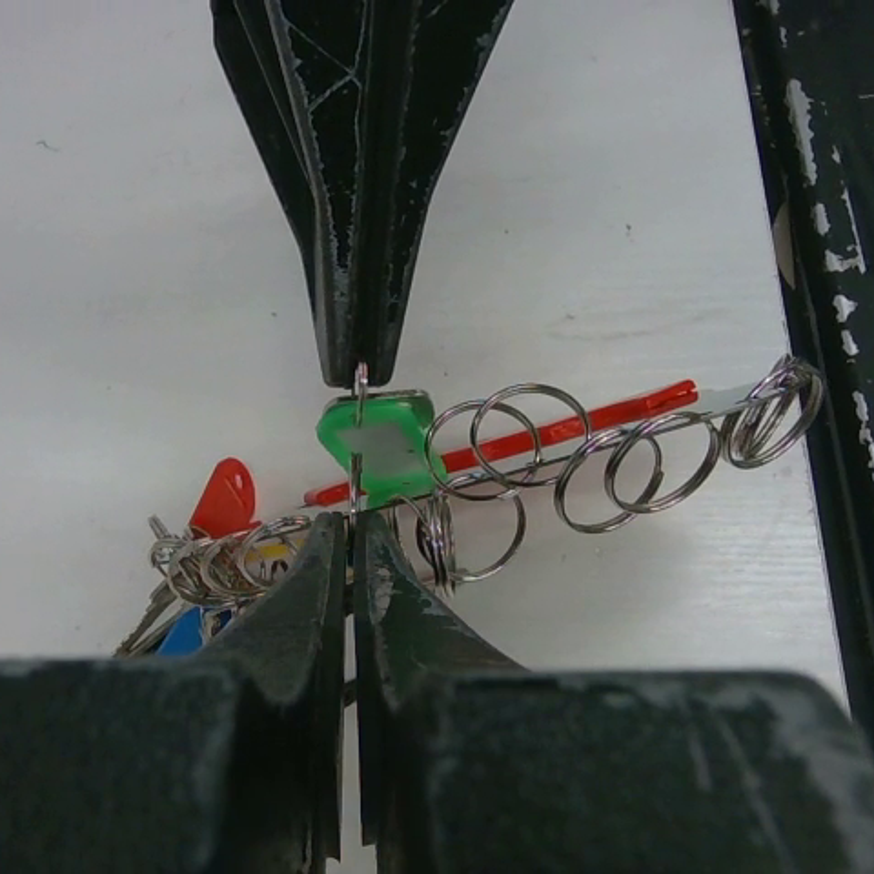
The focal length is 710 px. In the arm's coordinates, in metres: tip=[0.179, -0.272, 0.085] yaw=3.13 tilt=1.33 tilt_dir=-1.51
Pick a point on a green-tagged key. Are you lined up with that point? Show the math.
Green-tagged key: pixel (397, 417)
Where the gripper would land if lowered straight down: (425, 597)
Offset right in the picture: about 0.014 m, after correcting for the viewing angle (in raw pixels, the point is left of the landing spot)
Offset up in the picture: about 0.016 m
Picture right, in the arm's axes = (cos(yaw), sin(yaw)) = (cos(3.13), sin(3.13)) = (-1.000, 0.012)
Picture up, in the arm's axes = (-sin(yaw), cos(yaw)) = (-0.012, -1.000)
Move = offset right * picture right + offset up * picture up = 0.014 * (-1.000, 0.012) + 0.016 * (-0.012, -1.000) = (-0.014, -0.016) m
Target = tip + move = (0.179, -0.272) + (-0.014, -0.016) = (0.165, -0.288) m
Distance to move = sqrt((-0.014)^2 + (-0.016)^2) = 0.021 m
Lined up (within 0.02 m)? 0.021 >= 0.02, so no
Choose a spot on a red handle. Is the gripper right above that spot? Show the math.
Red handle: pixel (499, 450)
Where the gripper would land if lowered straight down: (425, 597)
Offset right in the picture: about 0.027 m
Offset up in the picture: about 0.039 m
Picture right, in the arm's axes = (cos(yaw), sin(yaw)) = (cos(3.13), sin(3.13)) = (-1.000, 0.012)
Picture up, in the arm's axes = (-sin(yaw), cos(yaw)) = (-0.012, -1.000)
Move = offset right * picture right + offset up * picture up = 0.027 * (-1.000, 0.012) + 0.039 * (-0.012, -1.000) = (-0.027, -0.039) m
Target = tip + move = (0.179, -0.272) + (-0.027, -0.039) = (0.152, -0.311) m
Distance to move = sqrt((-0.027)^2 + (-0.039)^2) = 0.047 m
Lined up (within 0.02 m)? 0.047 >= 0.02, so no
